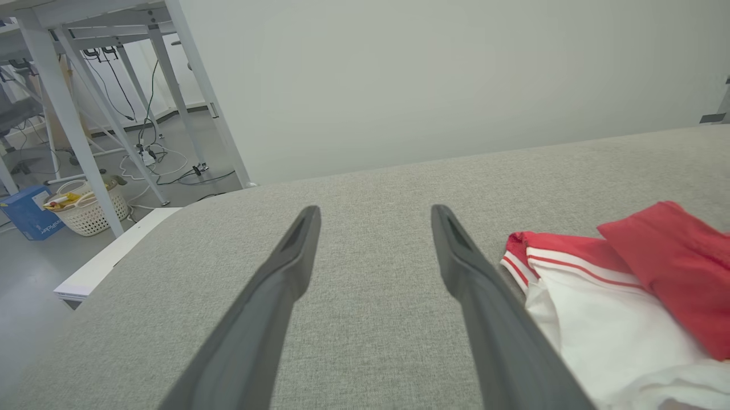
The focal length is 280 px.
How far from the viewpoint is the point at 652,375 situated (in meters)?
0.141

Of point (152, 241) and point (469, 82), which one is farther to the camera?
point (469, 82)

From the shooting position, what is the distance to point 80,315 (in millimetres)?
285

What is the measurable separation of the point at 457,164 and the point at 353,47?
0.330 m

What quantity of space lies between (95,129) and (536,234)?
11.662ft

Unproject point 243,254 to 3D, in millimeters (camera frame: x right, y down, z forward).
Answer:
(-137, 68, 311)

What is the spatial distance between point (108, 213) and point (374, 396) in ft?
3.896

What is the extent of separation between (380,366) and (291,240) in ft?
0.499

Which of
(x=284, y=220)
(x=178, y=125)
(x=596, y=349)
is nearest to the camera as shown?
(x=596, y=349)

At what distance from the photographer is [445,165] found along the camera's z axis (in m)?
0.427

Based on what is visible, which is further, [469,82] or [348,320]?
[469,82]

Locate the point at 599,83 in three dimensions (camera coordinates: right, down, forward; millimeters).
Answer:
(508, -242, 587)

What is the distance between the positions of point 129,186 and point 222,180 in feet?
1.867

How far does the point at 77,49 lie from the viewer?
968mm

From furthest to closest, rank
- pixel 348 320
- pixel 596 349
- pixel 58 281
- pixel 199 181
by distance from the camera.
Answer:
pixel 199 181 > pixel 58 281 > pixel 348 320 > pixel 596 349

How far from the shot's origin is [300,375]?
19.5 centimetres

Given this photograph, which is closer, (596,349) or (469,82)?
(596,349)

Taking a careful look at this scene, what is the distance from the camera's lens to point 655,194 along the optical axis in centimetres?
28.8

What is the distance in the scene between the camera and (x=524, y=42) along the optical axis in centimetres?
54.8

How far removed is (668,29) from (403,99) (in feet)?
1.815

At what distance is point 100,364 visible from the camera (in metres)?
0.224

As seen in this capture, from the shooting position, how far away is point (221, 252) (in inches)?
12.70

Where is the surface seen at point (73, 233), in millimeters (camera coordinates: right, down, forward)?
(-1365, 183, 1232)
